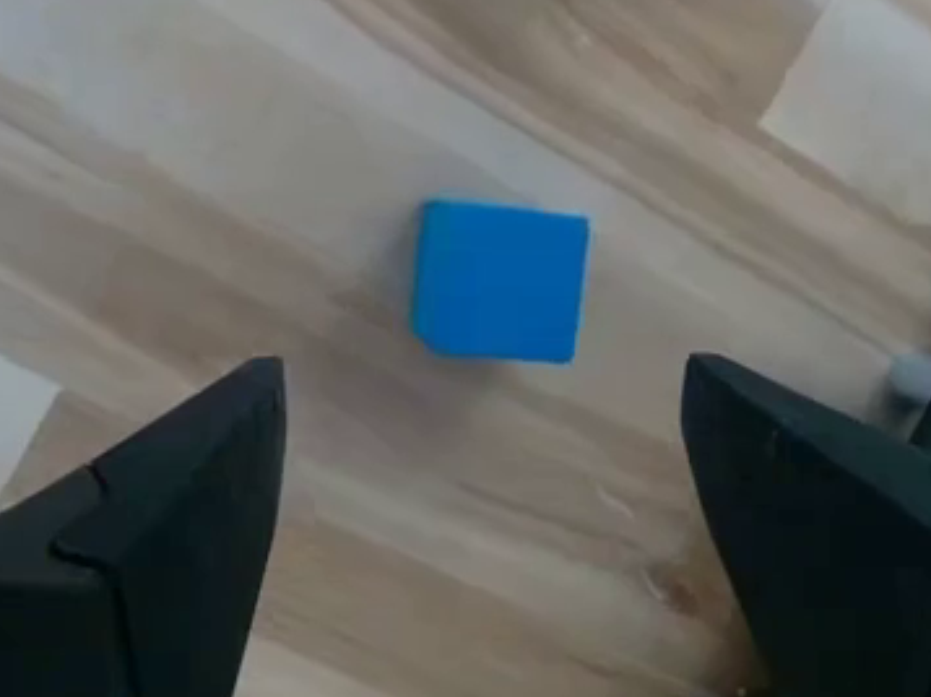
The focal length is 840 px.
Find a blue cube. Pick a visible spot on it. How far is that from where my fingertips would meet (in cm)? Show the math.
Where the fingertips would meet: pixel (492, 392), depth ≈ 10.9 cm
Blue cube: pixel (503, 284), depth ≈ 17.0 cm
Ahead = object depth - fingertip depth = 17.0 - 10.9 = 6.1 cm
Right of the fingertips ≈ 0.8 cm
Down from the fingertips ≈ -1.1 cm
Total distance = sqrt(ahead^2 + right^2 + down^2) = sqrt(6.1^2 + 0.8^2 + (-1.1)^2) = 6.2 cm
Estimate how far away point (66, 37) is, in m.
0.179
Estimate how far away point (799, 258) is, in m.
0.210
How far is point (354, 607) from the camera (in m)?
0.200
